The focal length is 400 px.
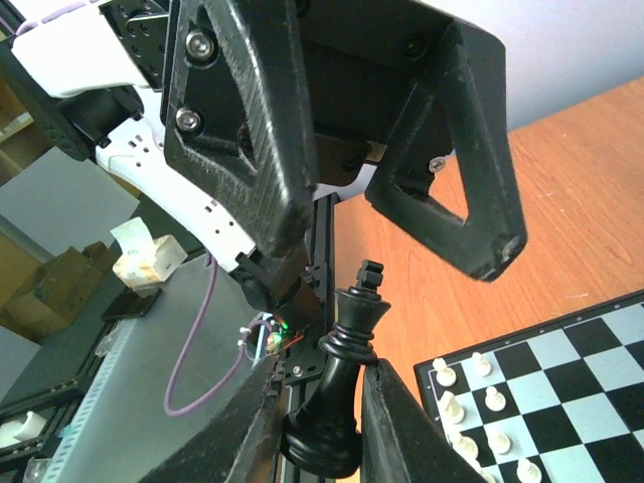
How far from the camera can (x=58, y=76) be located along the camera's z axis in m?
0.343

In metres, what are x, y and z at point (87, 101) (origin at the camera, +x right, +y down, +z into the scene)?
(-0.239, -0.141, 0.397)

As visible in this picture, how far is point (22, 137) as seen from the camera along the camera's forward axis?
3.173 m

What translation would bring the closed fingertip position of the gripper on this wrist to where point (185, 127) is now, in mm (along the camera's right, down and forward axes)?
(-41, -65, 19)

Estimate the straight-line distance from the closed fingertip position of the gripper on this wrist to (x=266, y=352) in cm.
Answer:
47.4

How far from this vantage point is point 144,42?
0.777ft

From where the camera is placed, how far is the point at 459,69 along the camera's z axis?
114 mm

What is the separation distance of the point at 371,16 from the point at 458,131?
4.4 cm

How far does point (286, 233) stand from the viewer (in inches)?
2.69

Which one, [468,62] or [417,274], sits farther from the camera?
[417,274]

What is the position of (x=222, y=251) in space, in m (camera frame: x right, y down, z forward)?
(-0.111, 0.013, 0.445)

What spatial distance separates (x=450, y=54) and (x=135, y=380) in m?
0.706

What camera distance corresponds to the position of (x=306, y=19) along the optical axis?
4.49 inches

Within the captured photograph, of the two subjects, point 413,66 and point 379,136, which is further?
point 379,136

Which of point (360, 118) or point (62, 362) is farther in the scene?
point (62, 362)

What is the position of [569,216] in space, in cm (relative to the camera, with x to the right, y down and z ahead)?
(29.0, -2.7, 45.8)

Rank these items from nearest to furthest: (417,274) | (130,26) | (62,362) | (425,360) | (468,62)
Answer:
(468,62), (130,26), (425,360), (417,274), (62,362)

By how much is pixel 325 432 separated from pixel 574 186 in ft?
1.757

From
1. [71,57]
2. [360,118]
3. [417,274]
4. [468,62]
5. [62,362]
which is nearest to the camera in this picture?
[468,62]

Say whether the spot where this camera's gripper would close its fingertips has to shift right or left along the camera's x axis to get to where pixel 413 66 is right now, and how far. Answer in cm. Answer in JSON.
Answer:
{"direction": "right", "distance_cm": 2.9}

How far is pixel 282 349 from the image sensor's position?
0.517m

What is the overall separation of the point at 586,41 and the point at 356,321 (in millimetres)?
722

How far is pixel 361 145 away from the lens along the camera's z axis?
0.485 feet

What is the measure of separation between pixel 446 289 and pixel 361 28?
0.398 meters

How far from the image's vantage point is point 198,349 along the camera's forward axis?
0.632 m

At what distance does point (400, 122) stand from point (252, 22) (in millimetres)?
77

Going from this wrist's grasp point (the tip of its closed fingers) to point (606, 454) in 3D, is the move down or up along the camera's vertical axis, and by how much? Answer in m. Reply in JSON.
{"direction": "down", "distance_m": 0.119}
